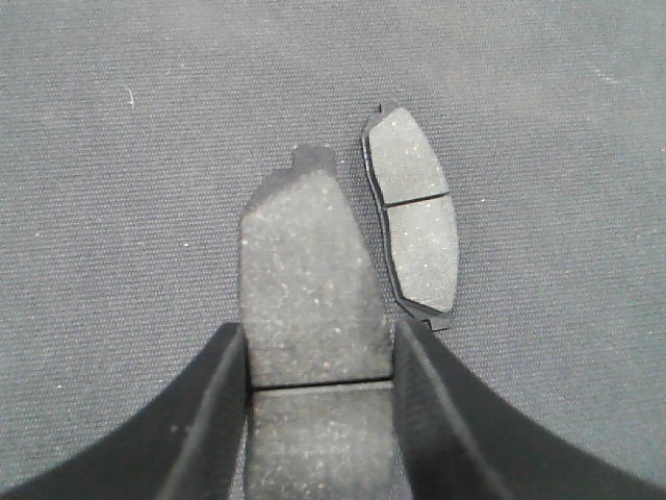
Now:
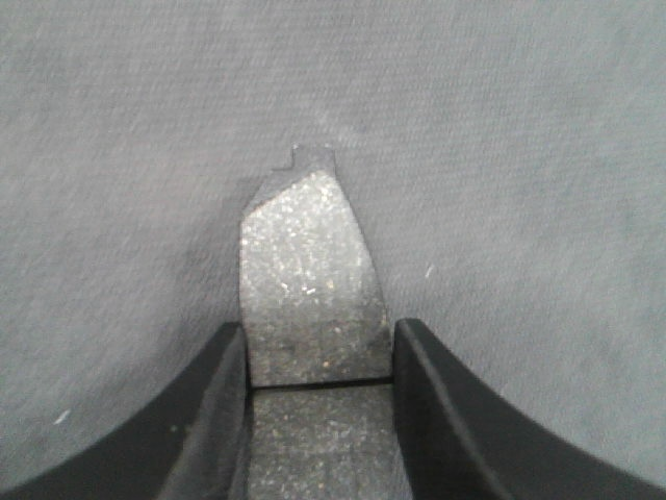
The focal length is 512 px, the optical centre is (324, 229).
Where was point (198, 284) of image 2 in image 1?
[548, 149]
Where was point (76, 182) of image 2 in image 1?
[491, 100]
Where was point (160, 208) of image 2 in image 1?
[529, 113]
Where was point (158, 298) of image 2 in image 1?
[530, 154]
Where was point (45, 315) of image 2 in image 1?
[480, 157]
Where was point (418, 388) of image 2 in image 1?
on the gripper
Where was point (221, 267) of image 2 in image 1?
[559, 142]
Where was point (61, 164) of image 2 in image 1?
[485, 91]
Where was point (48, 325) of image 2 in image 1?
[481, 162]
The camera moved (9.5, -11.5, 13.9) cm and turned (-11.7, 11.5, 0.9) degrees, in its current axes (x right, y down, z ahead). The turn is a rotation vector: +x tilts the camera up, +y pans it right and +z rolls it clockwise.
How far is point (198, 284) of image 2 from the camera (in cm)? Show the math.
Same point in image 1: (548, 149)
Lens distortion: small
Without the rotation = (548, 149) rotated by (11.7, -11.5, -0.9) degrees = (440, 43)
Parallax in x = 440 - 198 = 242 px
Pixels from centre = 440 - 324 = 116 px
Depth = (focal length * move right - pixels from centre * move ahead) / parallax = (512 * 9.5 - 116 * 13.9) / 242 = (4864 - 1612.4) / 242 = 3251.6 / 242 = 13.4 cm
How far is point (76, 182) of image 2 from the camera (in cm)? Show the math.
Same point in image 1: (491, 100)
Lens distortion: small
Without the rotation = (491, 100) rotated by (11.7, -11.5, -0.9) degrees = (388, -12)
Parallax in x = 388 - 76 = 312 px
Pixels from centre = 388 - 324 = 64 px
Depth = (focal length * move right - pixels from centre * move ahead) / parallax = (512 * 9.5 - 64 * 13.9) / 312 = (4864 - 889.6) / 312 = 3974.4 / 312 = 12.7 cm
